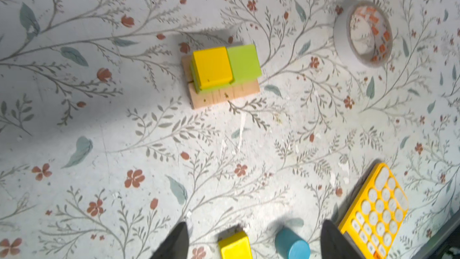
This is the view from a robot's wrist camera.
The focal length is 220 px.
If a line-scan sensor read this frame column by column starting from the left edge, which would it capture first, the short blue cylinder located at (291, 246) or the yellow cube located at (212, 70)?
the yellow cube

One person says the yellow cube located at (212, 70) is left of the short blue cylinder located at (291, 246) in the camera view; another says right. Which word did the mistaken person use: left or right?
right

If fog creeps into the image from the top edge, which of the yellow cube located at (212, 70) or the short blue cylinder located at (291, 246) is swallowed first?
the yellow cube

